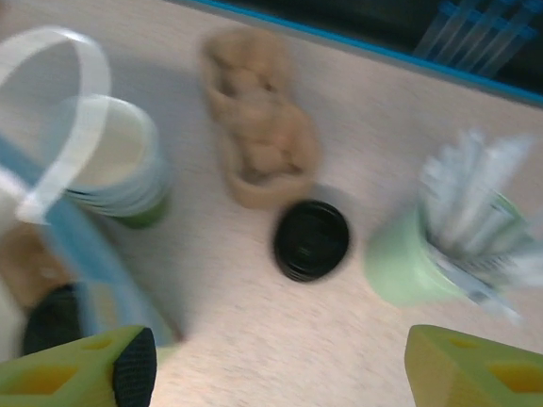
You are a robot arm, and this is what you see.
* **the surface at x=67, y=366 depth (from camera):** 7 cm
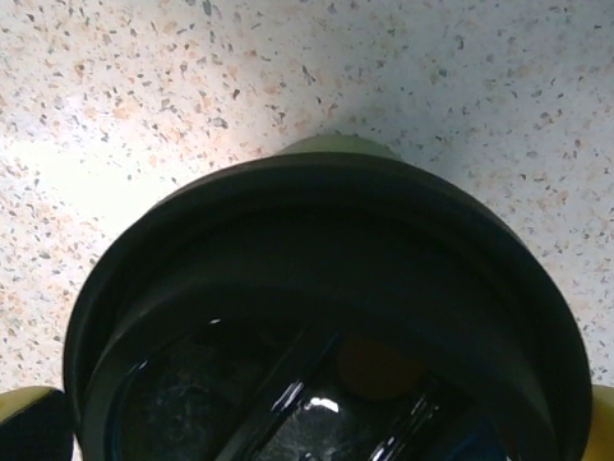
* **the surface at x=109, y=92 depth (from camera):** 18 cm
